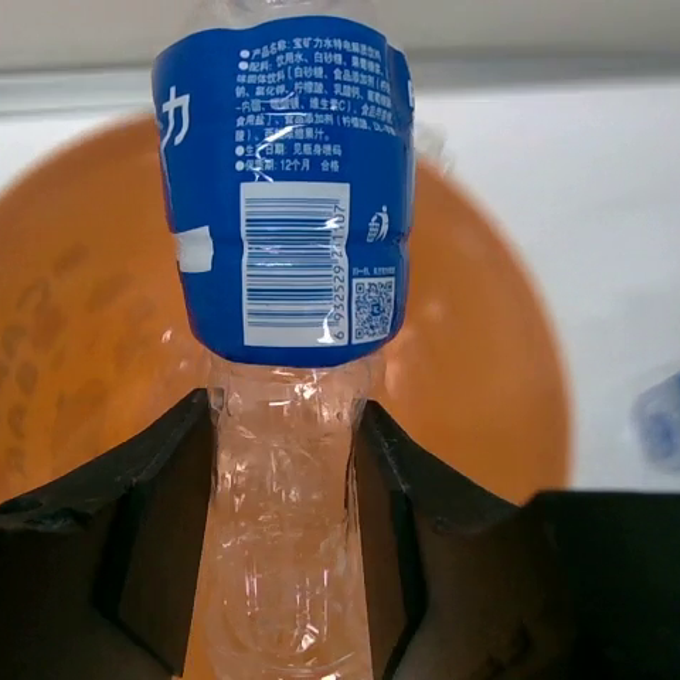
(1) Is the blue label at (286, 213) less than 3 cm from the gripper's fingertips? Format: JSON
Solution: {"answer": false}
